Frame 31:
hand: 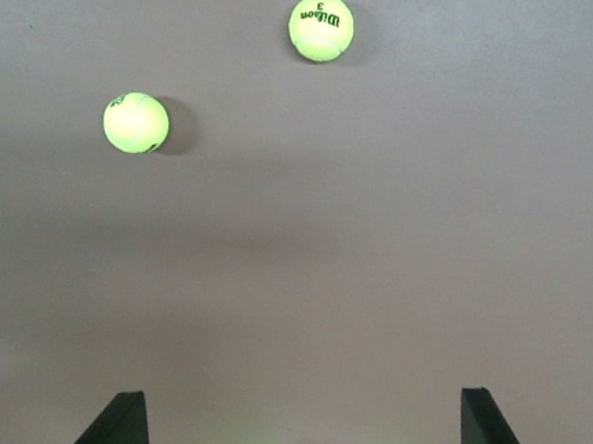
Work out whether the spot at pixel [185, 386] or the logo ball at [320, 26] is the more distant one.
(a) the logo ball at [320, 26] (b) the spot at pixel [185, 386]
(b) the spot at pixel [185, 386]

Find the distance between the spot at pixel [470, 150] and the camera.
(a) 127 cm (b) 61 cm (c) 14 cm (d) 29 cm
(b) 61 cm

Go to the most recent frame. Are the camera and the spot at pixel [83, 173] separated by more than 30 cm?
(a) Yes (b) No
(a) Yes

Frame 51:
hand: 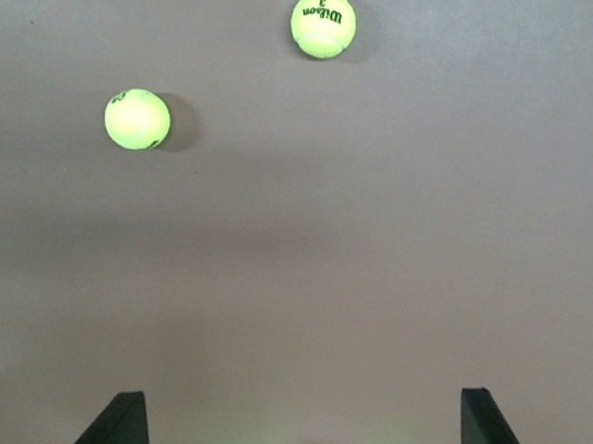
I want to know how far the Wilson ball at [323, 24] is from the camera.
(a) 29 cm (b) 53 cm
(b) 53 cm

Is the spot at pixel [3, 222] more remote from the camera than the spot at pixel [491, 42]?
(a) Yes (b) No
(a) Yes

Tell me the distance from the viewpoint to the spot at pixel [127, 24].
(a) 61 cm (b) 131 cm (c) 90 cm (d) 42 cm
(a) 61 cm

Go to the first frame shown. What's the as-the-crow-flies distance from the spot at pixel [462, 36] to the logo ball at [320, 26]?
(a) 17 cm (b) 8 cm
(a) 17 cm

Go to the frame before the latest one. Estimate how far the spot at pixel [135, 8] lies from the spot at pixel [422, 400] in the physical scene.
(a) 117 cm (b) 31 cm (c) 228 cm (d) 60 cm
(d) 60 cm

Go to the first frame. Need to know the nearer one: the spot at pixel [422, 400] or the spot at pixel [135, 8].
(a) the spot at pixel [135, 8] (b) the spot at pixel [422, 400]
(a) the spot at pixel [135, 8]

